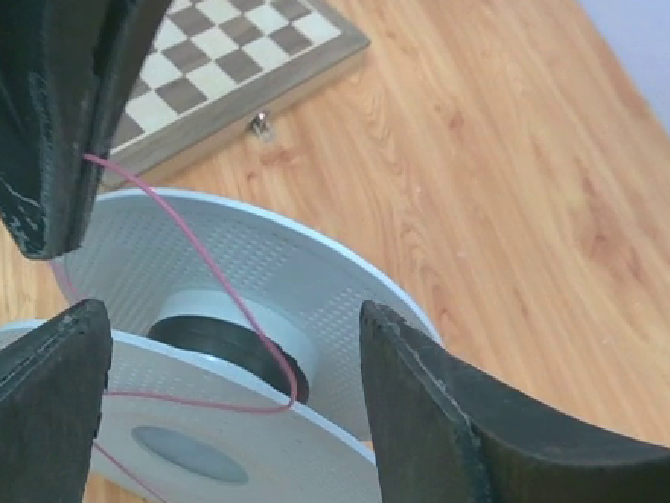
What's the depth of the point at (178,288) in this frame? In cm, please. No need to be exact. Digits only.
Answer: 29
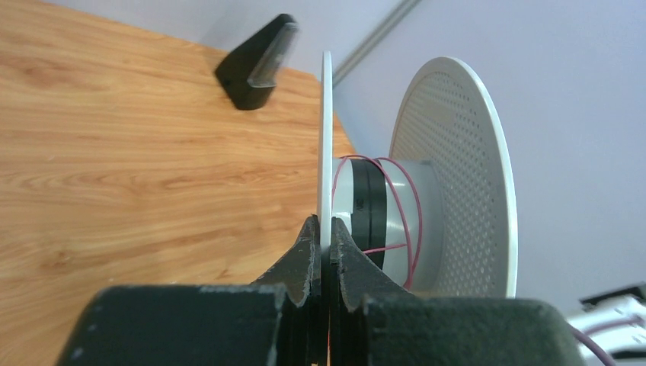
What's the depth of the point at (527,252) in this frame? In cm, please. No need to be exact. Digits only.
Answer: 75
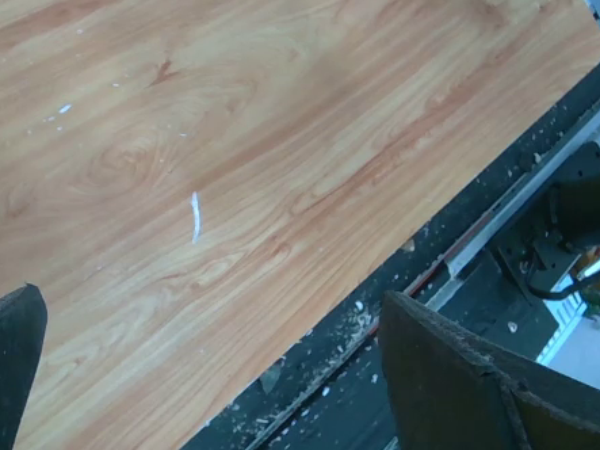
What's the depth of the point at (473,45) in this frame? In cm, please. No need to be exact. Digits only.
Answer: 57
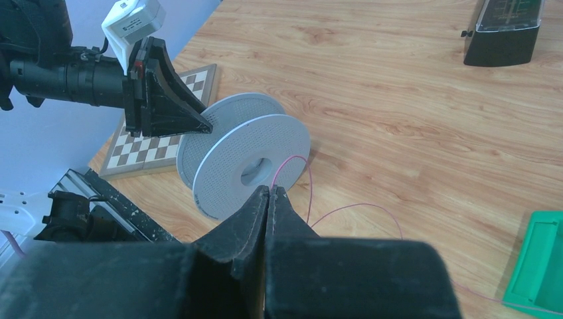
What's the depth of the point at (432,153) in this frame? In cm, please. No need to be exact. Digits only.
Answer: 45
